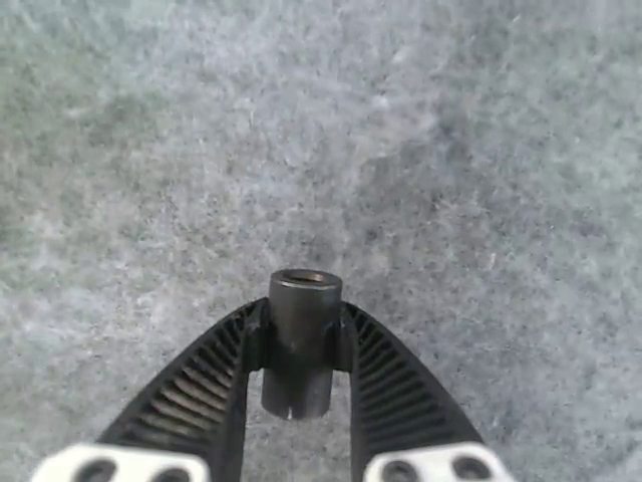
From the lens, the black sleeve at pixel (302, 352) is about 0.12m away.
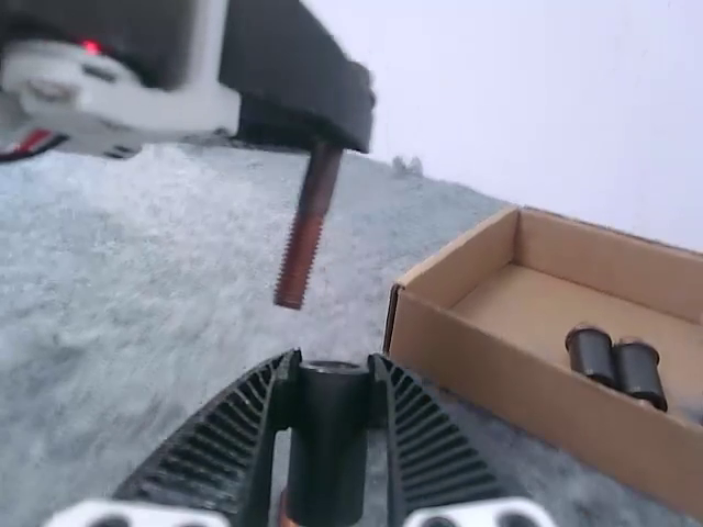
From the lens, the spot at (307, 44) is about 0.10m away.
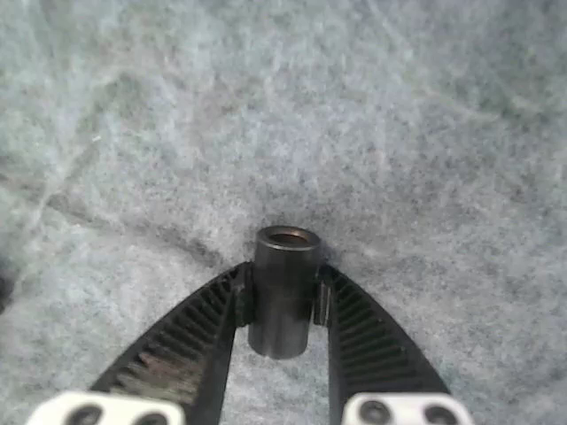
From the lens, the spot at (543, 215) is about 0.12m away.
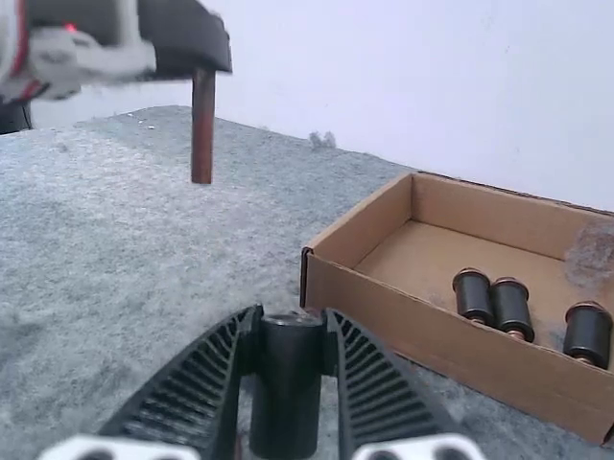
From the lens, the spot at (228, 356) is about 0.10m away.
